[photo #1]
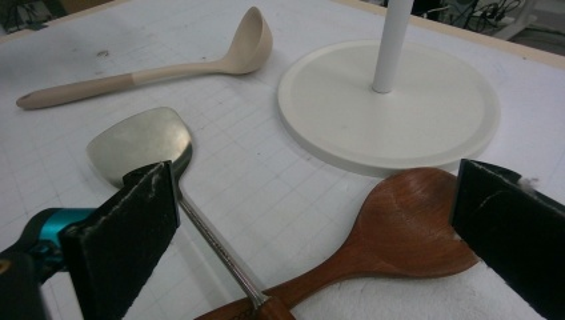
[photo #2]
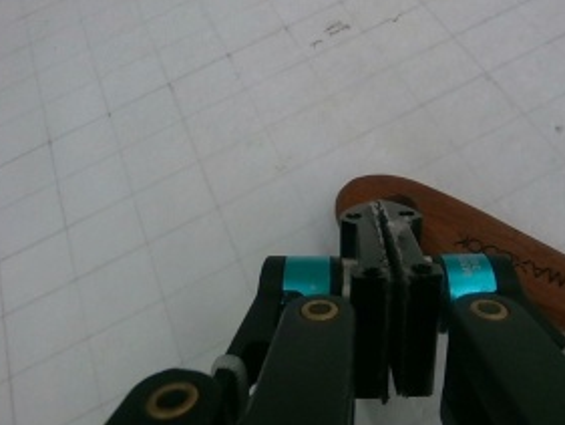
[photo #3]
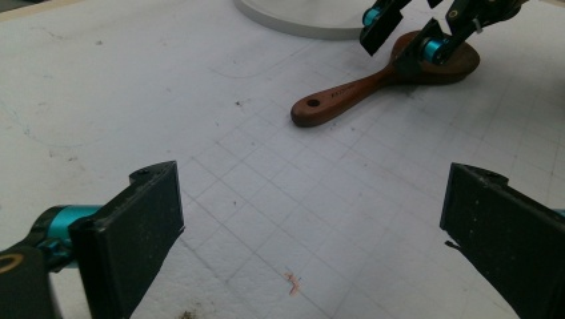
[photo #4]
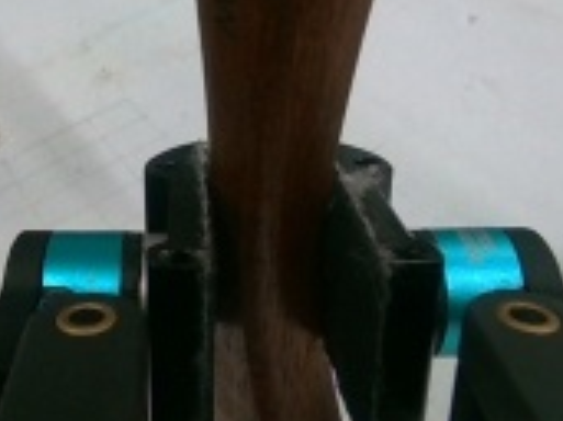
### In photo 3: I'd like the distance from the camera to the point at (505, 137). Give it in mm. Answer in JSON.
{"value_mm": 223}

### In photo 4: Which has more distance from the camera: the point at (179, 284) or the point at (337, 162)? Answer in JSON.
{"value": "point at (337, 162)"}

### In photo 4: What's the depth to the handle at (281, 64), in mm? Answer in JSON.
{"value_mm": 76}

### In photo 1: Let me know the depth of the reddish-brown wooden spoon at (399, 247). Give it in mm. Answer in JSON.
{"value_mm": 176}

